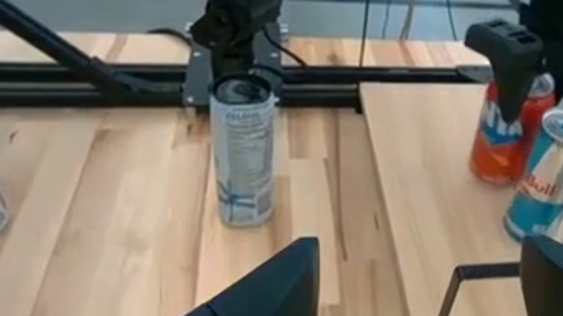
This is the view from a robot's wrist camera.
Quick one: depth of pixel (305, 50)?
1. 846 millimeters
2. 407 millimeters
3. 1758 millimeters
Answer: 1. 846 millimeters
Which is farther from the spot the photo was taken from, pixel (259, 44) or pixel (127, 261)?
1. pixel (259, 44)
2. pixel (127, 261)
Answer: 1. pixel (259, 44)
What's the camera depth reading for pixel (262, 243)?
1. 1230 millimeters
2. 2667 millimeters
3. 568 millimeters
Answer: 3. 568 millimeters
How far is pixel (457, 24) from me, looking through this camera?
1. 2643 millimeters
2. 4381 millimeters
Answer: 1. 2643 millimeters
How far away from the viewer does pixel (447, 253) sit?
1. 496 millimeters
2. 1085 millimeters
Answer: 1. 496 millimeters
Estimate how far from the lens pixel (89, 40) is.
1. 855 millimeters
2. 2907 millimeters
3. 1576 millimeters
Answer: 1. 855 millimeters
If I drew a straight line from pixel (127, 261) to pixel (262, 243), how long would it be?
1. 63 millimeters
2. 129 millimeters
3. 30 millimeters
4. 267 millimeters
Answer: 2. 129 millimeters
